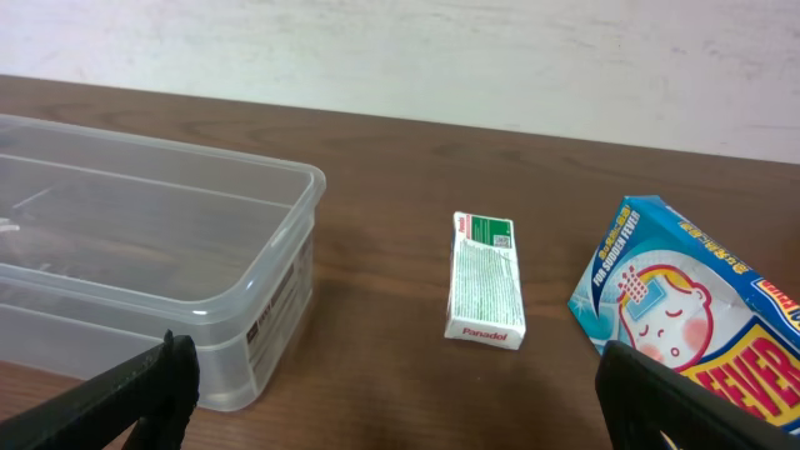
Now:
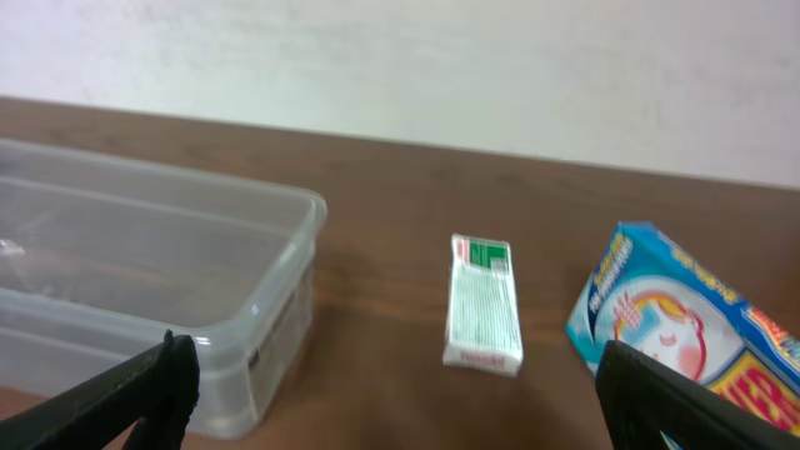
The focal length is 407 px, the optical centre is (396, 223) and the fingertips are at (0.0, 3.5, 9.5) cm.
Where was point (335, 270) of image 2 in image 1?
[336, 246]
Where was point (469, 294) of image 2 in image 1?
[471, 269]
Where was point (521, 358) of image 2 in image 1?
[524, 333]
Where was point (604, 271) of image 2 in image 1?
[609, 246]
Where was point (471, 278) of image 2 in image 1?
[474, 253]
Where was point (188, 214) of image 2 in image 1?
[185, 188]
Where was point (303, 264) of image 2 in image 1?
[302, 237]
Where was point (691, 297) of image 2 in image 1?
[699, 270]
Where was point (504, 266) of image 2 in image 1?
[507, 242]
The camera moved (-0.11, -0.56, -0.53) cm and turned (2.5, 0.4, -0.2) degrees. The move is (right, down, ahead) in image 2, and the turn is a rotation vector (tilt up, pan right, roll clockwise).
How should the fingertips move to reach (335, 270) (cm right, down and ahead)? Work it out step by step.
Match in image 1: (336, 246)
Lens distortion: small
Without the rotation = (336, 246) rotated by (-2.5, -0.4, 0.2) degrees = (333, 264)
Parallax in y = 264 - 270 = -6 px, too small to triangulate
Depth by eye ≈ 35.4 cm
Right of the camera = (x - centre x) · depth / focal length = (335 - 396) · 35.4 / 407 = -5.3 cm
Down from the camera = (y - centre y) · depth / focal length = (270 - 223) · 35.4 / 407 = 4.1 cm
From the fingertips = (right, down, depth) - fingertips = (-5.3, 4.1, 35.4) - (0.0, 3.5, 9.5) = (-5.3, 0.6, 25.9) cm
Between the fingers? no
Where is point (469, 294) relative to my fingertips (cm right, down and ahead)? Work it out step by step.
Match in image 1: (471, 269)
Lens distortion: small
Without the rotation = (471, 269) rotated by (-2.5, -0.4, 0.2) degrees = (468, 287)
Parallax in y = 287 - 294 = -7 px, too small to triangulate
Depth by eye ≈ 30.4 cm
Right of the camera = (x - centre x) · depth / focal length = (469 - 396) · 30.4 / 407 = 5.5 cm
Down from the camera = (y - centre y) · depth / focal length = (294 - 223) · 30.4 / 407 = 5.3 cm
From the fingertips = (right, down, depth) - fingertips = (5.5, 5.3, 30.4) - (0.0, 3.5, 9.5) = (5.5, 1.8, 20.9) cm
Between the fingers? no
